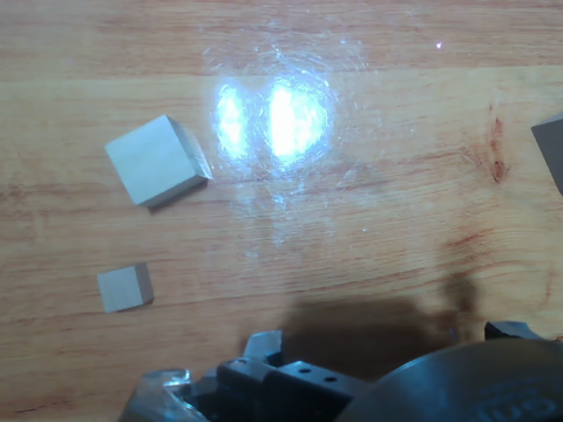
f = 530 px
measured depth of the spot at pixel <19, 152>: 429 mm.
the spot at pixel <55, 150> distance from lens: 429 mm.
distance from camera to the spot at pixel <165, 260>: 429 mm.
